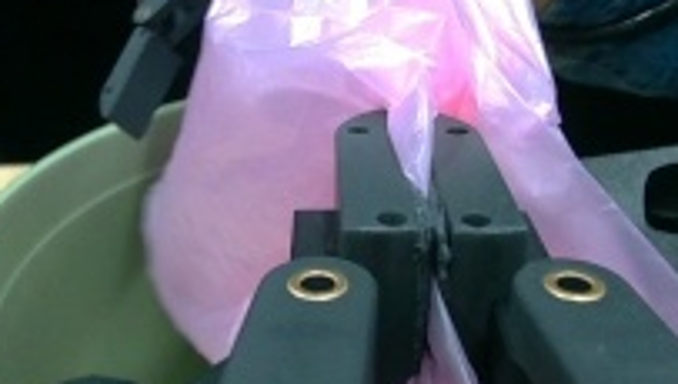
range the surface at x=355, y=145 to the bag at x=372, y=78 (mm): 27
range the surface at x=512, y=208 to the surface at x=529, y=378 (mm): 22
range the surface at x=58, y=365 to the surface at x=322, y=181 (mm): 250
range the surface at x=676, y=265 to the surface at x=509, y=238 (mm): 1467
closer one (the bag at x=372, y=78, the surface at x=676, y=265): bag at x=372, y=78
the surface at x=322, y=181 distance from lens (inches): 5.3
